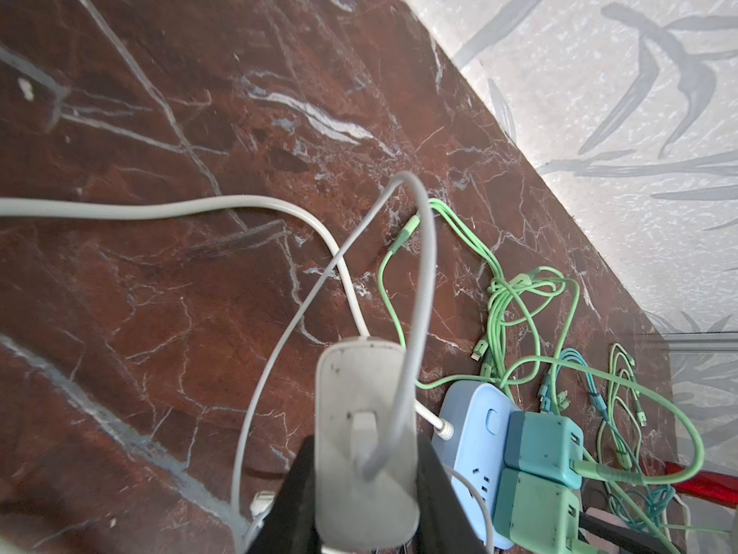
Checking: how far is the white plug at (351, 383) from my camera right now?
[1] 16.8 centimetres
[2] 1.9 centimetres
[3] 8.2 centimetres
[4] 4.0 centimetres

3

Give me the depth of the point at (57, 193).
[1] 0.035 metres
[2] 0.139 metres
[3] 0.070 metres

2

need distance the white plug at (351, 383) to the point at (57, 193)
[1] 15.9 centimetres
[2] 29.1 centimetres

1

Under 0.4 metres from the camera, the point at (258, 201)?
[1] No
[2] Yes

2

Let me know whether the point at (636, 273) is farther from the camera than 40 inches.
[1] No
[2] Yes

1

